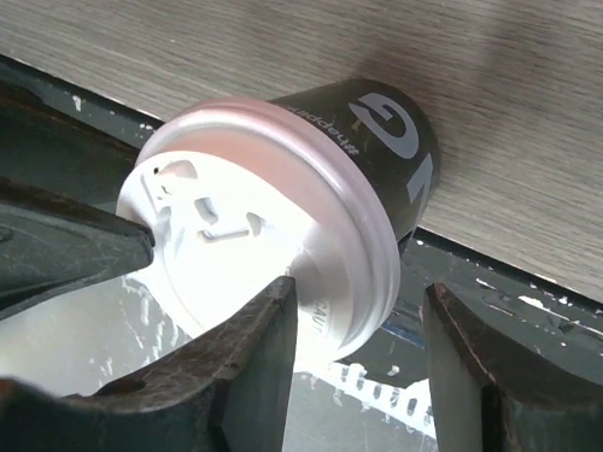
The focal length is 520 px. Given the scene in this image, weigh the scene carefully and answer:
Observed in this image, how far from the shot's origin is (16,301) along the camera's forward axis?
156 millimetres

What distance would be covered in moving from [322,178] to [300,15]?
120 mm

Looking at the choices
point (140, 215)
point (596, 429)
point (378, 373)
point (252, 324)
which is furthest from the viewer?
point (378, 373)

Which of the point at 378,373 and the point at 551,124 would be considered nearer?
the point at 551,124

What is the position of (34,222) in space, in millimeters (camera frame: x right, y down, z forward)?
(-69, -1, 145)

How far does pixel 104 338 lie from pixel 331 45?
1.124ft

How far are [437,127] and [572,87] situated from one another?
0.06m

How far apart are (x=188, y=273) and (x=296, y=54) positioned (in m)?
0.12

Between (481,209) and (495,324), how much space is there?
0.06 m

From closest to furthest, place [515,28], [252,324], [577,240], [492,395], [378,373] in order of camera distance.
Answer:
[492,395]
[252,324]
[515,28]
[577,240]
[378,373]

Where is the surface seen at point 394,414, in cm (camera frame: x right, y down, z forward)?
(5.6, 11.3, 30.6)

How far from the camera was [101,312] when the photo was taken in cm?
44.4

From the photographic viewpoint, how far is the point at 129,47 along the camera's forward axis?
292 millimetres

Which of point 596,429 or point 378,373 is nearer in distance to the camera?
point 596,429

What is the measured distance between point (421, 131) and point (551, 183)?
56 millimetres

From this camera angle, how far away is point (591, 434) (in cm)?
4.2

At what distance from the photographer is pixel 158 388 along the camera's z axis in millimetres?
76

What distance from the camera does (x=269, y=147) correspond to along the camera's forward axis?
5.36 inches

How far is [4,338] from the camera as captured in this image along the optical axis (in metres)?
0.59

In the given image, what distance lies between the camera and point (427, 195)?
19.4 centimetres

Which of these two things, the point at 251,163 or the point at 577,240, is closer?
the point at 251,163

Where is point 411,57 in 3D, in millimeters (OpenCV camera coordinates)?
(45, -68, 206)

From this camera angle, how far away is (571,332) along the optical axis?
220 mm
